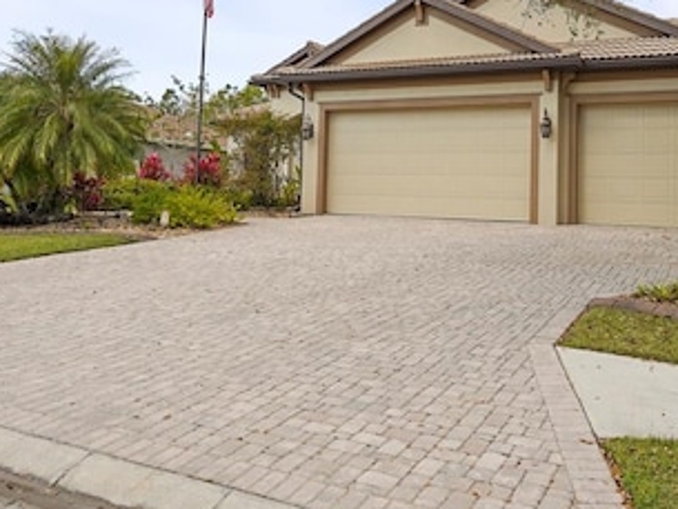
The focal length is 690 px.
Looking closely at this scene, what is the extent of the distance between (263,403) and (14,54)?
12.4 m

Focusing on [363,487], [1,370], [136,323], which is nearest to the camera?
[363,487]

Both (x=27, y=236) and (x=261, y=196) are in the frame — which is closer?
(x=27, y=236)

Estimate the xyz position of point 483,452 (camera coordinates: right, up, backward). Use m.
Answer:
(0.77, -1.02, -3.60)

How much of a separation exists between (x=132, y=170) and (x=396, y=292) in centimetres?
825

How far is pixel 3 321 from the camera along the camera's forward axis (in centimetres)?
684

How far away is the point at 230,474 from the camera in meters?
3.50

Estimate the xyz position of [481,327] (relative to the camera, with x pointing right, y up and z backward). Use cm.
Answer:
(129, -65, -613)

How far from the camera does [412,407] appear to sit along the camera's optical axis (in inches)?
167

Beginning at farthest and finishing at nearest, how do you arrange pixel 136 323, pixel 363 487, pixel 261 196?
pixel 261 196, pixel 136 323, pixel 363 487

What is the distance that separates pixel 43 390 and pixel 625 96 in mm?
13275

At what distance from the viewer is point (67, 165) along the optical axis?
13702 millimetres

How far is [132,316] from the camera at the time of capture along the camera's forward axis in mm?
6848

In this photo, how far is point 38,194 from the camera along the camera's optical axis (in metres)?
15.0

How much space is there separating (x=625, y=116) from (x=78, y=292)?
11731mm

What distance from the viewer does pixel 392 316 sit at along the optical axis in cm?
662

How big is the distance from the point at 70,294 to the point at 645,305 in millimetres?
6111

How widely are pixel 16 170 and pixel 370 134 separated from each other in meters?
7.86

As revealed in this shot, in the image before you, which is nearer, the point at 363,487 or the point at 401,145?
the point at 363,487

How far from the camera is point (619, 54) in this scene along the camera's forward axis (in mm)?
13969

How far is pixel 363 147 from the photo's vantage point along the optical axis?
1748cm

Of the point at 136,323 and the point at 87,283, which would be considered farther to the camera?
the point at 87,283

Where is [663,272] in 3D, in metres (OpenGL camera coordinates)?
(4.26, -0.23, -8.65)
